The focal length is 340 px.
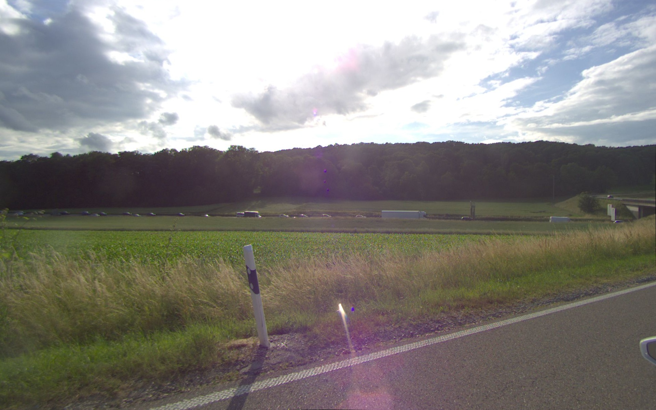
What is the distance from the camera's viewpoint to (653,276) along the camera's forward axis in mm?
7548

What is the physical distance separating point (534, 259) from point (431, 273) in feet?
11.0

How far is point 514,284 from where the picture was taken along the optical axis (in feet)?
21.0

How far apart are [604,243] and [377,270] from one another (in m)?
8.84

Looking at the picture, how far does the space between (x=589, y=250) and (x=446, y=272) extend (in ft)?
21.3

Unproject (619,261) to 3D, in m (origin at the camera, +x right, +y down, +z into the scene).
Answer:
(7.89, 1.42, 9.17)

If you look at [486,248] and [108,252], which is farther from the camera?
[108,252]

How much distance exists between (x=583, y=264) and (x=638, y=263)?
211 centimetres

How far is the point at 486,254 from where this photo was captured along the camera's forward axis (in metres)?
8.29

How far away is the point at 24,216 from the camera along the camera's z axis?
17.2 ft

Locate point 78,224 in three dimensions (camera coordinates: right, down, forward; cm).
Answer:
(-5300, 347, 7072)

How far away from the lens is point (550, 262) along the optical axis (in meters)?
9.29

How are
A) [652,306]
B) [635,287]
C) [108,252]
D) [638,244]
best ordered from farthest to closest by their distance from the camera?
[108,252], [638,244], [635,287], [652,306]

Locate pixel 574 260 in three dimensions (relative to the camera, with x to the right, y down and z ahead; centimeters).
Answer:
(700, 145, 966)

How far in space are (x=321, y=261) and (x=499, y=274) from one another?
568cm

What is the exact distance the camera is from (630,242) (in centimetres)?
1259

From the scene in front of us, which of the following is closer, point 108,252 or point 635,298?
point 635,298

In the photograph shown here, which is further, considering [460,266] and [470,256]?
[470,256]

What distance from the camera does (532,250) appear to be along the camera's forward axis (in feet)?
30.2

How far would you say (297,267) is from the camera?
818 cm

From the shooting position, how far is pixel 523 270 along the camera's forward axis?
26.7 ft

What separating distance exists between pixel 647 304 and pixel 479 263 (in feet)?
10.2

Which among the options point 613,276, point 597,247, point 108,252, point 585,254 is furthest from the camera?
point 108,252
